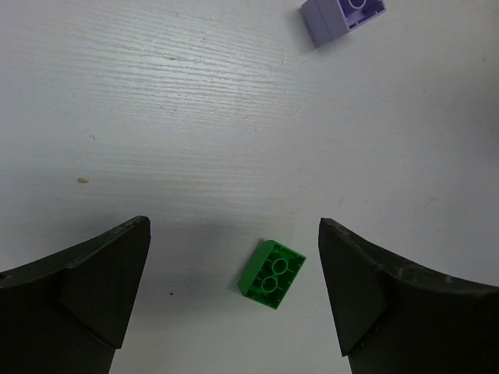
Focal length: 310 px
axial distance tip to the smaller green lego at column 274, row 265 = 25 mm.
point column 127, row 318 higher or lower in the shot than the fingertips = Lower.
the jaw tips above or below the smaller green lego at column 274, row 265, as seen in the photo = Above.
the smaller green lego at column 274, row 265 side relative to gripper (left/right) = Right.
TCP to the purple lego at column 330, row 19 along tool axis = 132 mm.
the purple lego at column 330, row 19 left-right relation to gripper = Right.
